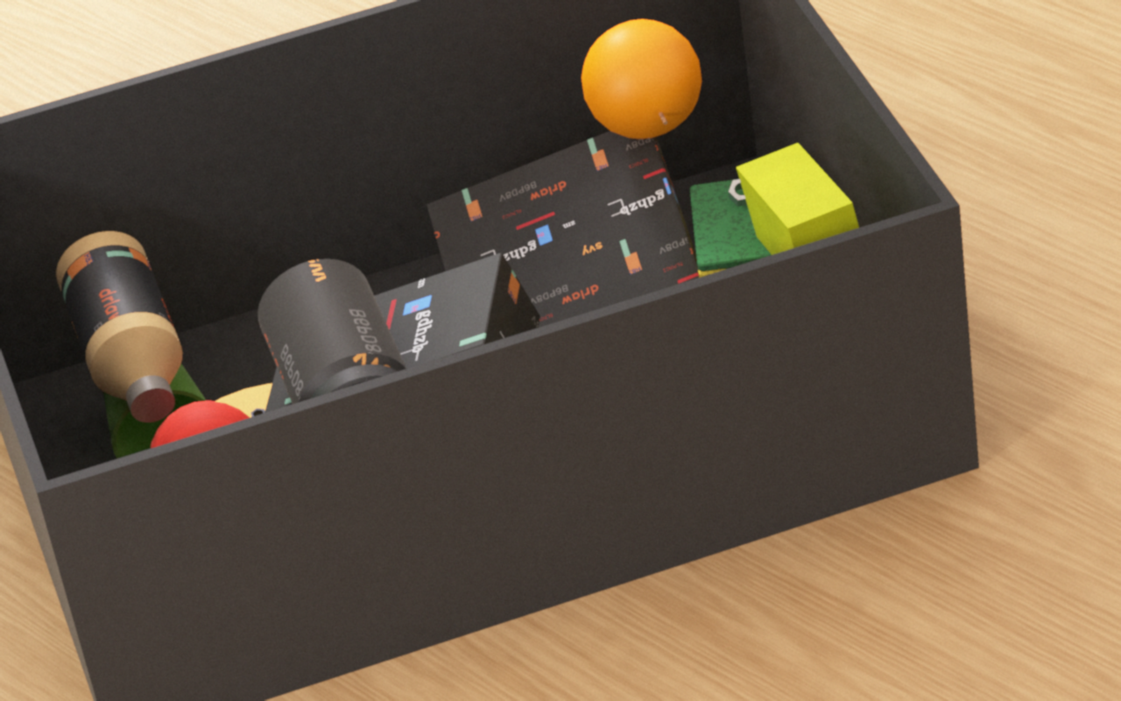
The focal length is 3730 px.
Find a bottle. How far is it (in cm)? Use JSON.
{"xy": [121, 322], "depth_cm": 248.6}
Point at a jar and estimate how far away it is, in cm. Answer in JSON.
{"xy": [326, 329], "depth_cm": 233.9}
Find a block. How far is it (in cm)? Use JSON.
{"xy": [793, 200], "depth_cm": 239.3}
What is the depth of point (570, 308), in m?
2.516
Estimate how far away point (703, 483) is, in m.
2.402
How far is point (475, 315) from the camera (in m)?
2.381
